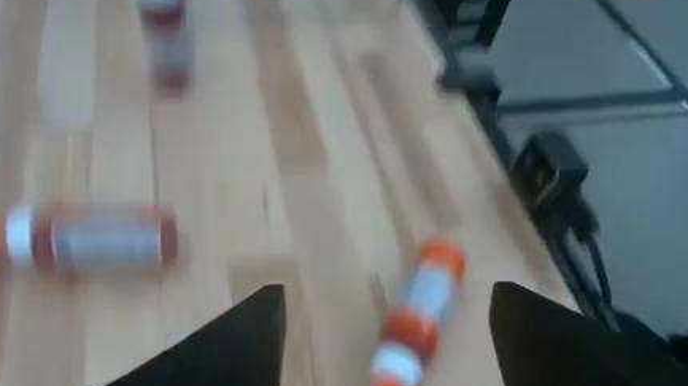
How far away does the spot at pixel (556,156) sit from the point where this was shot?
0.369 metres.
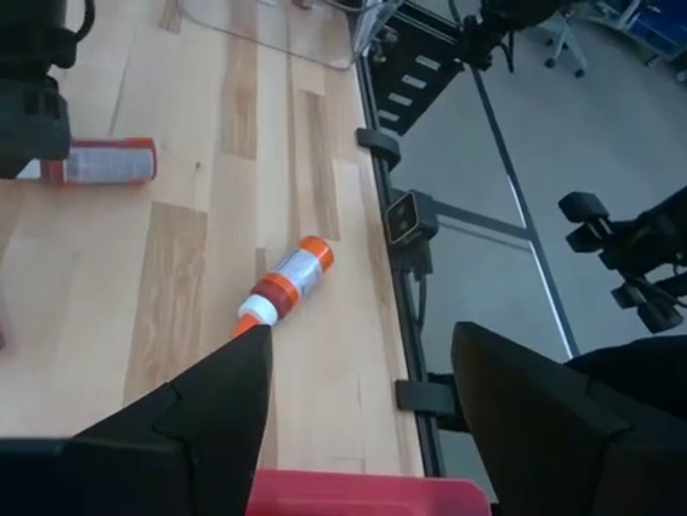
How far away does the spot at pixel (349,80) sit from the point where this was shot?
0.616 metres.
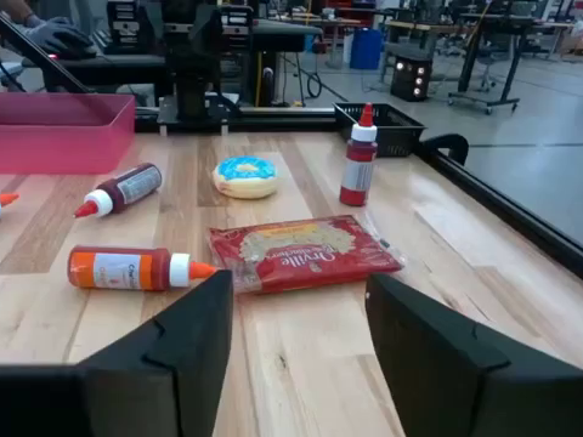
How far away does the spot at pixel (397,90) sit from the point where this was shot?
5.201 metres.
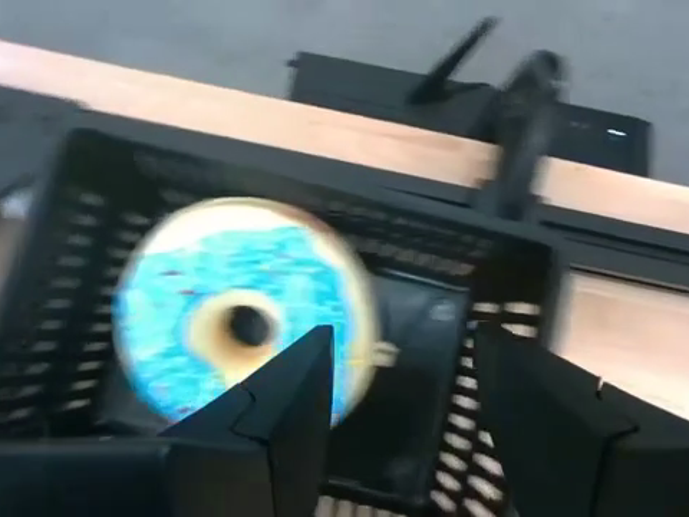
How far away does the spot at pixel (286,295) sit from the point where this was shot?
0.137 metres.
